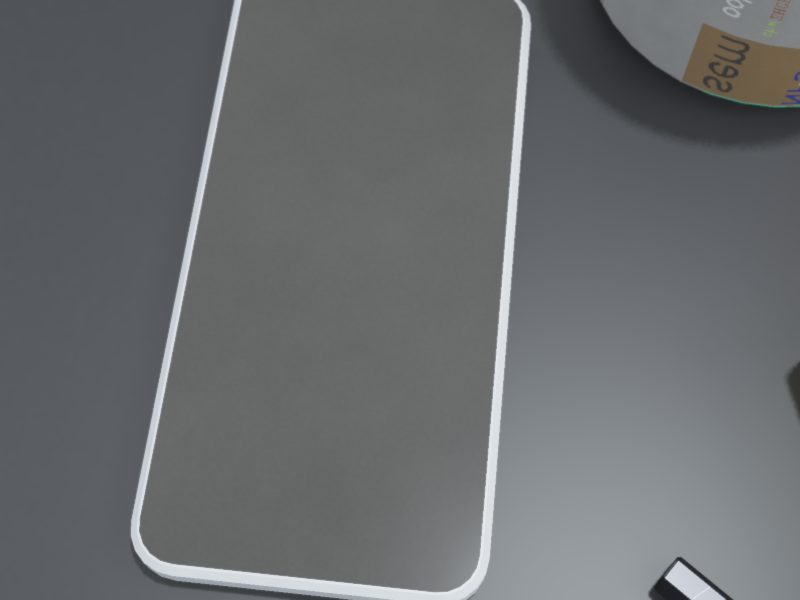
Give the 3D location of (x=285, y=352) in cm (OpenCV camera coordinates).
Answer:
(-2.5, 1.1, 26.2)

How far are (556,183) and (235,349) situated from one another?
0.086m

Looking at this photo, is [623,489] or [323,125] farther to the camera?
[323,125]

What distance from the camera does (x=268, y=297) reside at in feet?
0.877

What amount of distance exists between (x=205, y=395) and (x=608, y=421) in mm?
87

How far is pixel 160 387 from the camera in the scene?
0.260 m

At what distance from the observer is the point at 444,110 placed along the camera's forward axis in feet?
0.941

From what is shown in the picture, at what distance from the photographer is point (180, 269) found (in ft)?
0.916

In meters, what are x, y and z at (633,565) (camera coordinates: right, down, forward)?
(0.048, 0.055, 0.252)

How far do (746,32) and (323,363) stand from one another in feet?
0.386

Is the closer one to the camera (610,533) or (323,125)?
(610,533)

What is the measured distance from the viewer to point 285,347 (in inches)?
10.33

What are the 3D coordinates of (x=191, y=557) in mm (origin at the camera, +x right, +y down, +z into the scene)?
(-42, 52, 244)

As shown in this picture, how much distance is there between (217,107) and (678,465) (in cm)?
13.4

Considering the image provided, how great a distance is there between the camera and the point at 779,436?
0.862 ft

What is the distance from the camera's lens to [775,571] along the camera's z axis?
0.251m

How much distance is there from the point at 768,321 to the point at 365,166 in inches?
3.85

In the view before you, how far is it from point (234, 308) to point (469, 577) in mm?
77

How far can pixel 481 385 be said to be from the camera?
0.259 m

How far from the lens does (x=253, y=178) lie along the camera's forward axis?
27.9 centimetres
